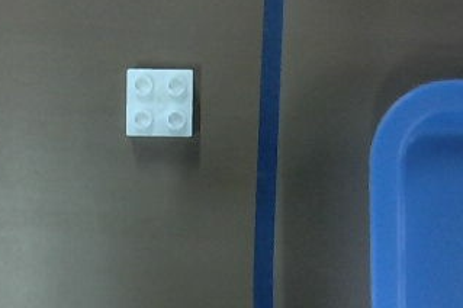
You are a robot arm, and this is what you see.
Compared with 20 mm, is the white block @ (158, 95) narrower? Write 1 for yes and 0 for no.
0
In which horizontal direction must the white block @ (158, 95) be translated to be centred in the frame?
right
